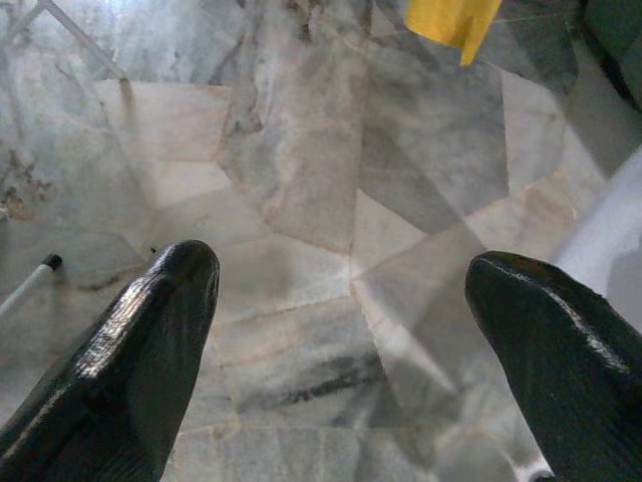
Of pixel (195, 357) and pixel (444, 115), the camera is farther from pixel (444, 115).
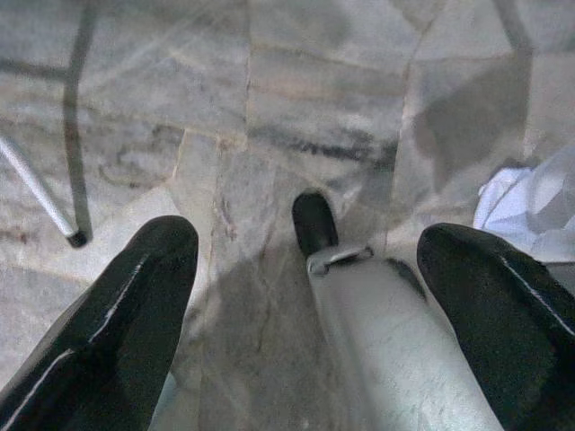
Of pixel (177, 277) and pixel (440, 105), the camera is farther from pixel (440, 105).
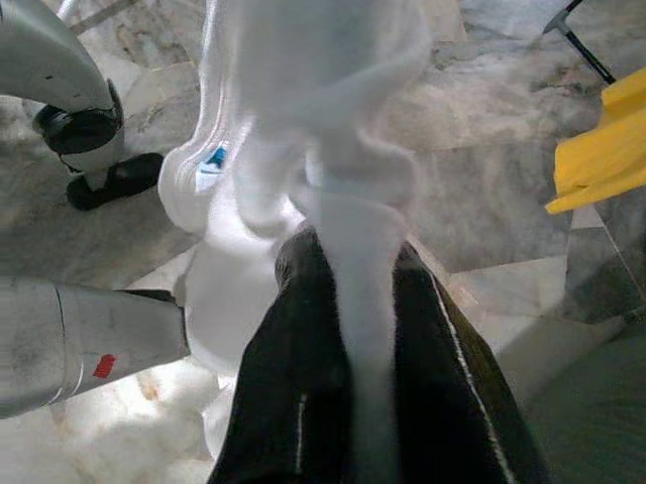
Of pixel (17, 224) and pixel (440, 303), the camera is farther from pixel (17, 224).
